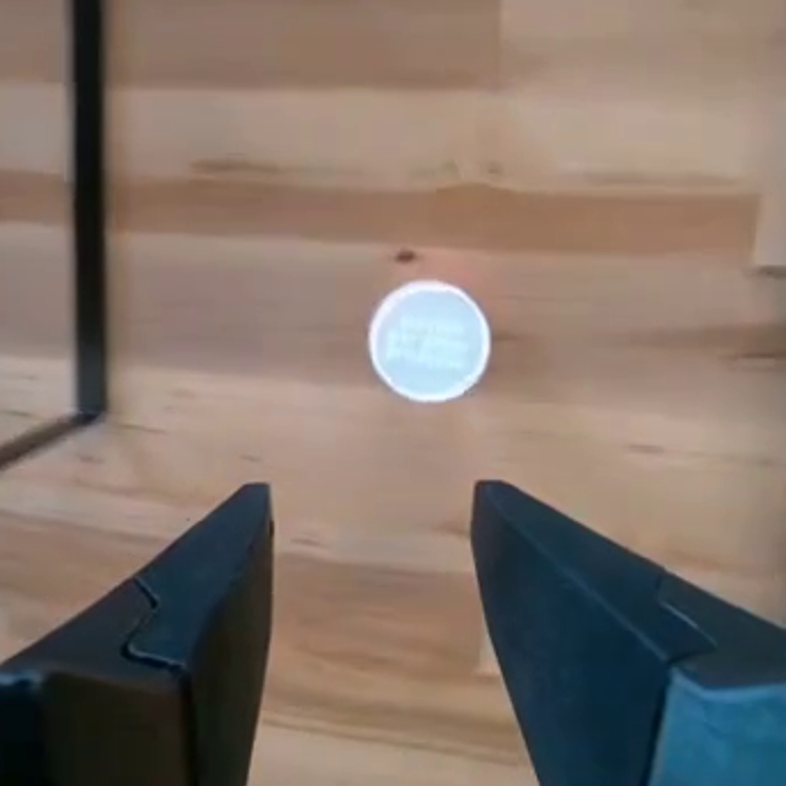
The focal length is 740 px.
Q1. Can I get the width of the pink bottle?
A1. 2.7 cm

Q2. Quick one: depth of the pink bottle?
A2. 16.6 cm

